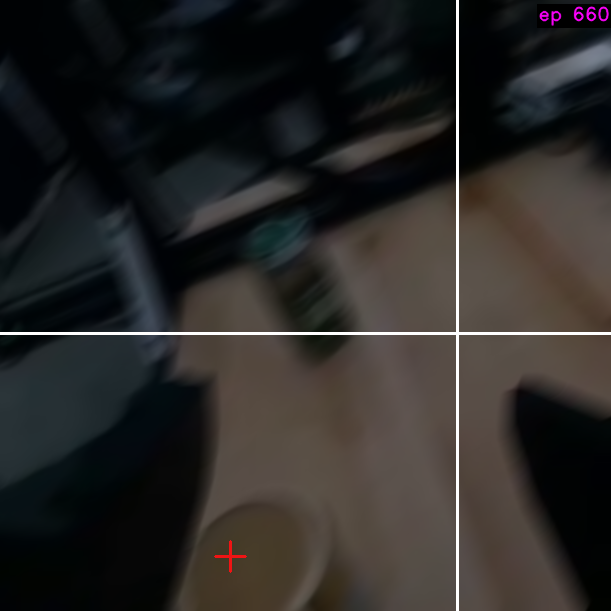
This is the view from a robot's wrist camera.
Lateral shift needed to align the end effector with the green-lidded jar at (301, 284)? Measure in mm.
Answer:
left 24
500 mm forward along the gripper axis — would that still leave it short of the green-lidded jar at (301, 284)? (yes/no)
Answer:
No
